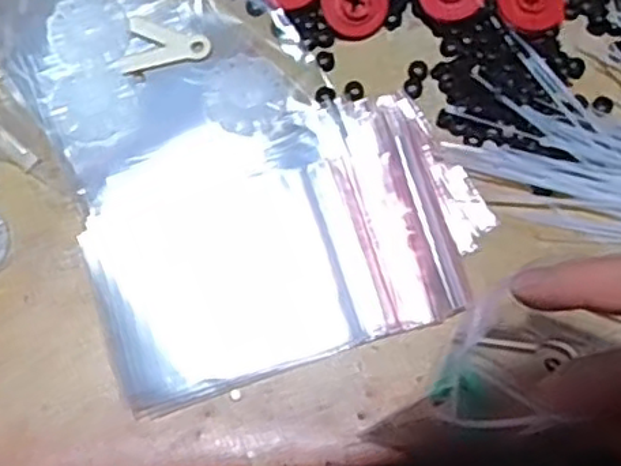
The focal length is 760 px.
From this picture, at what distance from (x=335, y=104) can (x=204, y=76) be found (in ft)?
0.211

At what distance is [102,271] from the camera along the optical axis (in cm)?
33.6

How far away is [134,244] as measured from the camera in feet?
1.119

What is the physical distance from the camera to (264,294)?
34.0cm

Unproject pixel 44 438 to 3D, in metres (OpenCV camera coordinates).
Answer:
(-0.116, 0.089, 0.328)

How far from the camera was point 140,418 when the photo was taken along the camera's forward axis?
1.082 ft

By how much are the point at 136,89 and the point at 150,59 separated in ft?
0.056

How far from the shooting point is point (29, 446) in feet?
1.072

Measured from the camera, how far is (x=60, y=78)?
366mm

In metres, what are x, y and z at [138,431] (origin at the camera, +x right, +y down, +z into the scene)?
(-0.075, 0.086, 0.329)

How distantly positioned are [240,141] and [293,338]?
0.095 m

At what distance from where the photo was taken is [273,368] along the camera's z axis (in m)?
0.336

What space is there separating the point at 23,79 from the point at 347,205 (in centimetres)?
16.9

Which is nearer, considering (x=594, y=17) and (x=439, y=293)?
(x=439, y=293)

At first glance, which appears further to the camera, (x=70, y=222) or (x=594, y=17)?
(x=594, y=17)

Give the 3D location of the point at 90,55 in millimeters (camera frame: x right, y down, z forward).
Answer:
(-108, -87, 371)

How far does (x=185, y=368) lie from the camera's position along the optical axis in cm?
33.3

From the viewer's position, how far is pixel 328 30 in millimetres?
384

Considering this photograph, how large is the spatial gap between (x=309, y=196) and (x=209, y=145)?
0.176 feet

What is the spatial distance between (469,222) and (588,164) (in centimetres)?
6.3
